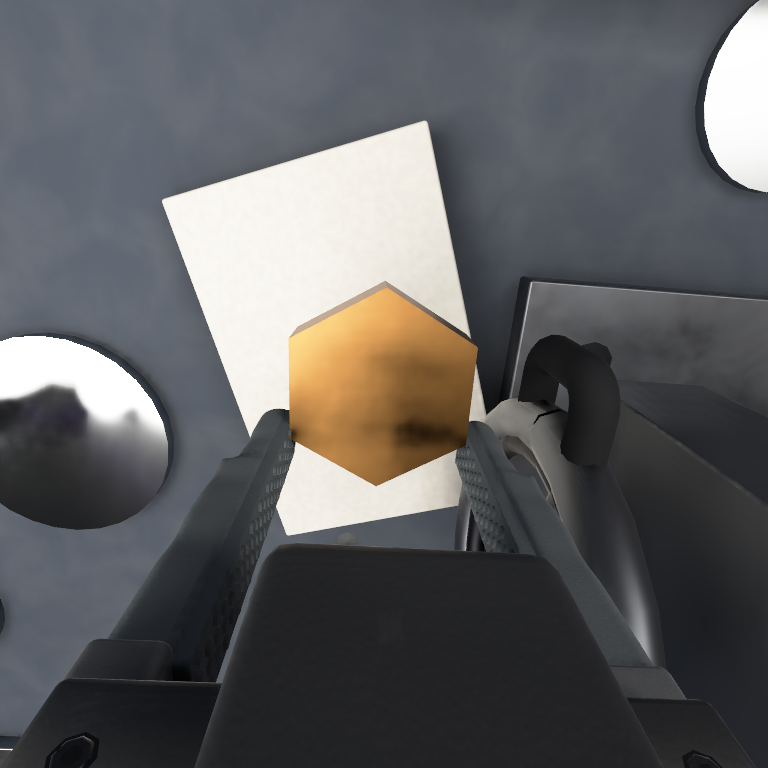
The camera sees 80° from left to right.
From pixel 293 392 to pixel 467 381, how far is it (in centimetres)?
5.6

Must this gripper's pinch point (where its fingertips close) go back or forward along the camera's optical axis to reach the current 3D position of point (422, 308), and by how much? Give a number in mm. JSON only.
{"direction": "back", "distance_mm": 21}

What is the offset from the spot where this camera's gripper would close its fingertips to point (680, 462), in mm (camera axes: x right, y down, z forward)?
(139, 17, 45)

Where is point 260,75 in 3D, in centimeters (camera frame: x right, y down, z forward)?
(-7.1, -17.6, 26.3)

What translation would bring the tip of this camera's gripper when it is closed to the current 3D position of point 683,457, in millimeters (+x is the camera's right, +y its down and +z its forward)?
(140, 15, 43)

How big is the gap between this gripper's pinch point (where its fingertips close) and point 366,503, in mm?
172

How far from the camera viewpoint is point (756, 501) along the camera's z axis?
0.562 feet

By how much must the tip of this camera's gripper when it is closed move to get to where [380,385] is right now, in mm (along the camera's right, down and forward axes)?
(1, -19, -20)

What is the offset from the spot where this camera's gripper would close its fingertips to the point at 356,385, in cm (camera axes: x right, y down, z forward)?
(-0.6, -1.9, -2.0)

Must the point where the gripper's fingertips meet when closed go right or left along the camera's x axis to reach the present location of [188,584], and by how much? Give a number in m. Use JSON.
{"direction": "left", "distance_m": 0.032}

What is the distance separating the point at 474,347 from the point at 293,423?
63 mm

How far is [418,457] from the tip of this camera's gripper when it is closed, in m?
0.019

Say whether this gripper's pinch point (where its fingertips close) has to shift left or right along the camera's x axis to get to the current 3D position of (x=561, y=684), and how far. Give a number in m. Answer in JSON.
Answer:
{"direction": "right", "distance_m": 0.016}

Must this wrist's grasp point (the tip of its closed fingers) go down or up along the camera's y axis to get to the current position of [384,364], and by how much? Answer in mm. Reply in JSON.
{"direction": "up", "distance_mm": 25}

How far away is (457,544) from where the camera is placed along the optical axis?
301 mm

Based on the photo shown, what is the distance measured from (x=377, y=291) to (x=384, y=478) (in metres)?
0.064

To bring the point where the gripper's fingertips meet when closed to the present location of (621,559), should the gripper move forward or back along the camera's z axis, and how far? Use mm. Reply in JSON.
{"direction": "back", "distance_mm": 35}

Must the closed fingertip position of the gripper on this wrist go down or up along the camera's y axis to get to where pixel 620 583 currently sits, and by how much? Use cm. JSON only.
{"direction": "down", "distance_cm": 3.7}

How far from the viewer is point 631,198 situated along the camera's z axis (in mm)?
289

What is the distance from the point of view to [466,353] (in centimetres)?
14.5
